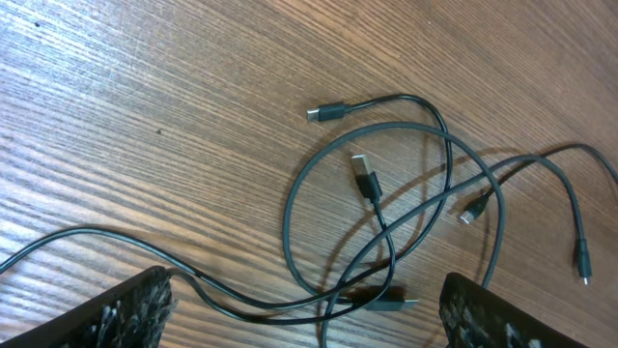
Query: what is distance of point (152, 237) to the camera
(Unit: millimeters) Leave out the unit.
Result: 170
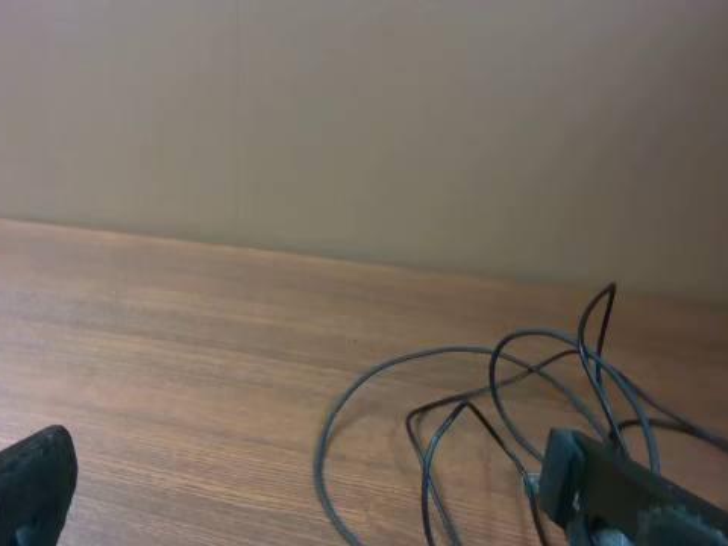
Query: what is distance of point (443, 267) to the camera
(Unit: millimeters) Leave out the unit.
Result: 648
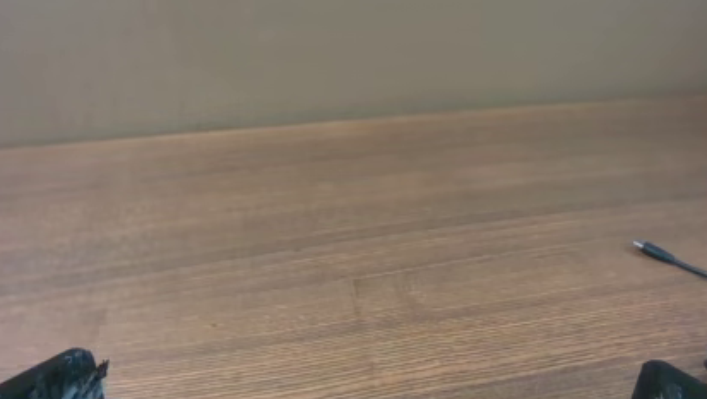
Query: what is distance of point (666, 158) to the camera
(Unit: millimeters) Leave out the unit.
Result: 535
